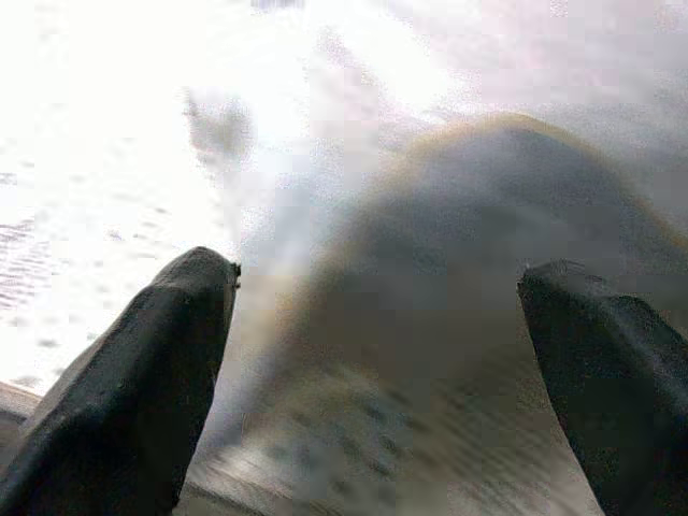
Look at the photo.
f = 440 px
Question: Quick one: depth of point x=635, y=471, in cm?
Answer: about 6.4 centimetres

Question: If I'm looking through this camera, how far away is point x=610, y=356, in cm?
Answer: about 6.8 centimetres

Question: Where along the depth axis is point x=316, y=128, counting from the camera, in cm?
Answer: about 14.5 centimetres

